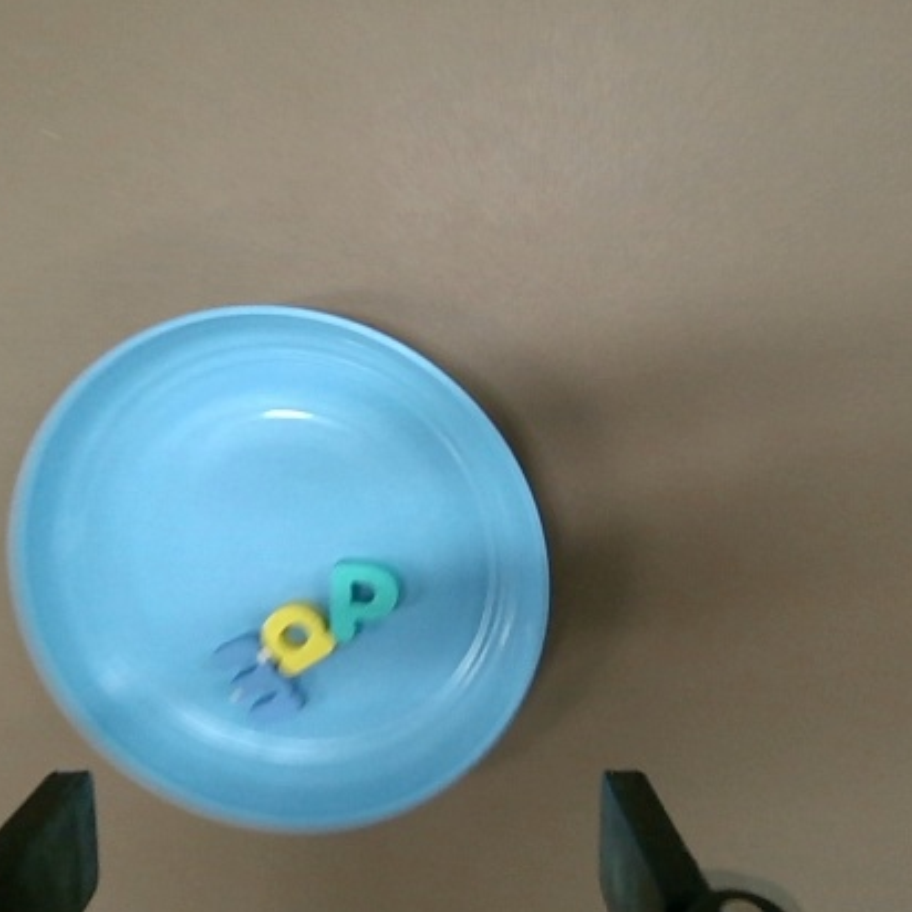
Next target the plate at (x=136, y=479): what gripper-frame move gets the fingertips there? Left: 92 mm; up: 43 mm; forward: 164 mm
